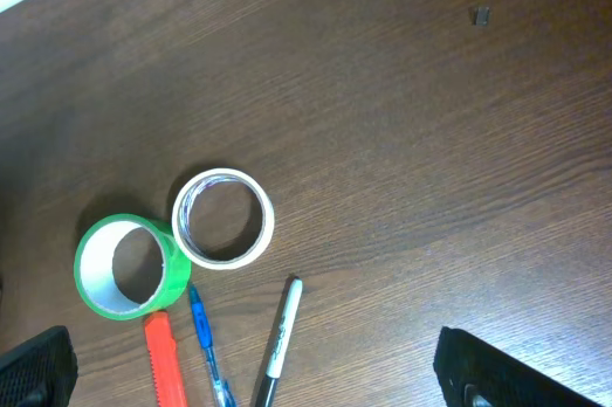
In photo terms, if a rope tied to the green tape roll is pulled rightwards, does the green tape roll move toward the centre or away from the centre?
toward the centre
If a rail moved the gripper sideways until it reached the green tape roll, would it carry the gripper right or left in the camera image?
left
